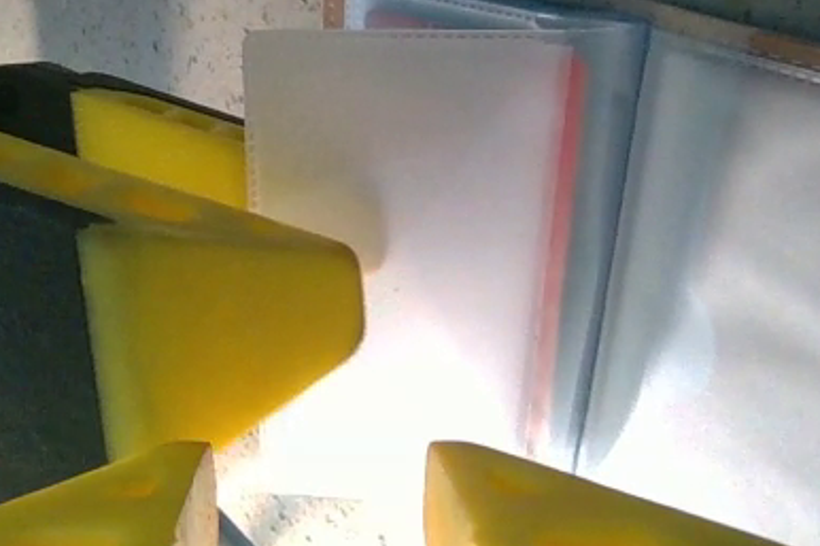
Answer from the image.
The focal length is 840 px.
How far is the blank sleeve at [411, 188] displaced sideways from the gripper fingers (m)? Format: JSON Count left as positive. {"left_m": -0.015}
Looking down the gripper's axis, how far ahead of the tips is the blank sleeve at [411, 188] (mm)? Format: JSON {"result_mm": 52}
